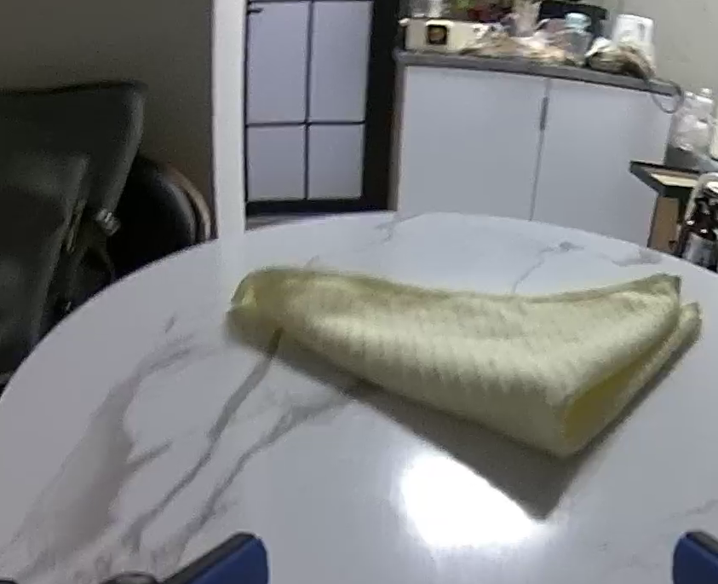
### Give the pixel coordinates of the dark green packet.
not visible

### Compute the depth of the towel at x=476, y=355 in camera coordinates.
30.0 cm

